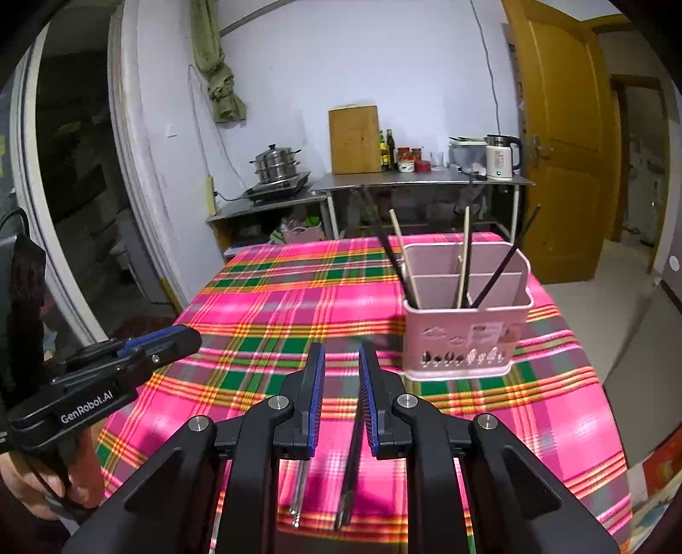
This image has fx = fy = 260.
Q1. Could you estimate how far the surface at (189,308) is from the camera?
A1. It's 53.1 cm away.

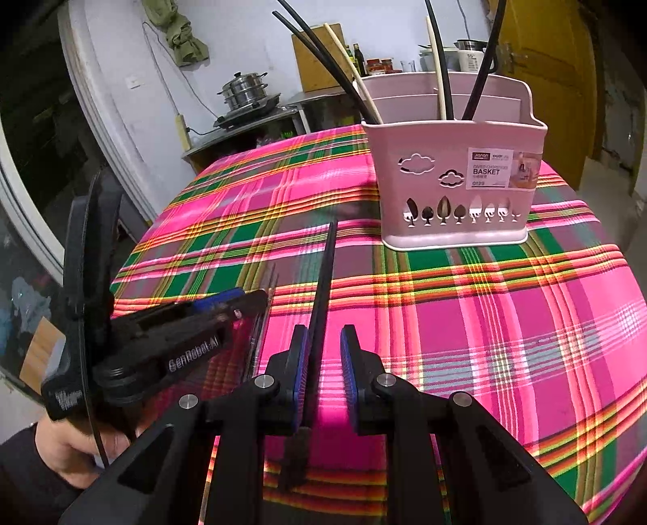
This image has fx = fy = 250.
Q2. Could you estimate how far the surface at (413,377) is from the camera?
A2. It's 13.6 cm away.

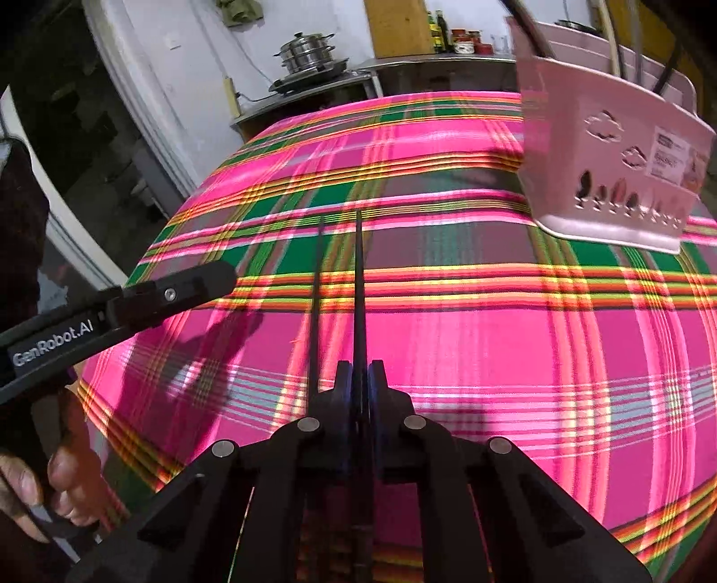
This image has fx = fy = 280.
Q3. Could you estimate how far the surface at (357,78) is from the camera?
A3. It's 85.3 cm away.

